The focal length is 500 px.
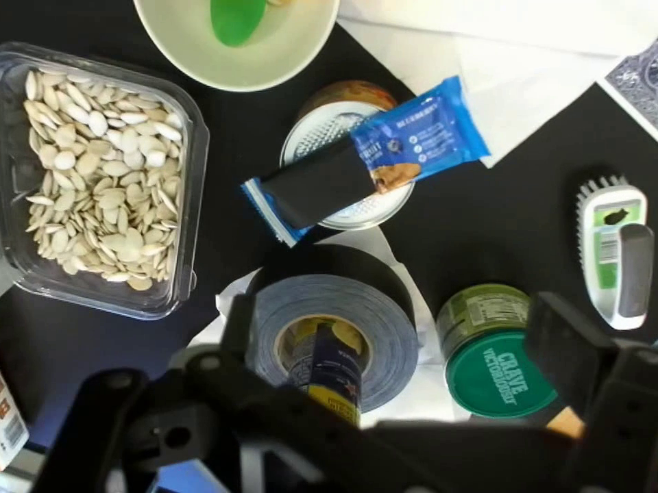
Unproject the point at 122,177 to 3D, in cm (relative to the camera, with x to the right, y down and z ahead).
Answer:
(-15.2, -5.1, 36.2)

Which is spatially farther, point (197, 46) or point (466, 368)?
point (466, 368)

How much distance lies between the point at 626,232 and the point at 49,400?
0.56m

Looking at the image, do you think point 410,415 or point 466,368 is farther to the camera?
point 410,415

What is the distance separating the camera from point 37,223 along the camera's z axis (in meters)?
0.36

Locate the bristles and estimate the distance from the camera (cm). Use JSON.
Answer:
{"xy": [582, 219], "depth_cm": 36.2}

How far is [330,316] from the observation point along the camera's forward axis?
0.39m

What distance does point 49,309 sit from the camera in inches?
18.40

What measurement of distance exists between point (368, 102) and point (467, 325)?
0.19m

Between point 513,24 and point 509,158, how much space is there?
0.09 m

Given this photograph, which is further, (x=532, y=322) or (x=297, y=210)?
(x=297, y=210)

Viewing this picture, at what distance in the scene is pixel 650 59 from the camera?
32.9 cm

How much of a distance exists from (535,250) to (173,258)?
0.28 m

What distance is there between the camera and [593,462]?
0.255 feet

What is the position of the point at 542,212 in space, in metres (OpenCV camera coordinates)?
(0.159, -0.025, 0.387)

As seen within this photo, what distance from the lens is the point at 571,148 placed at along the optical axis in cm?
36.1

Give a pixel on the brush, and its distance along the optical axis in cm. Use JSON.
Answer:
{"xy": [607, 257], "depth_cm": 36.6}

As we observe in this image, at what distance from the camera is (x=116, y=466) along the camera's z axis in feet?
0.27

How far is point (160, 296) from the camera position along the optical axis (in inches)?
15.00

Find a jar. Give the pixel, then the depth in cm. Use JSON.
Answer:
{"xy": [481, 311], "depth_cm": 39.1}
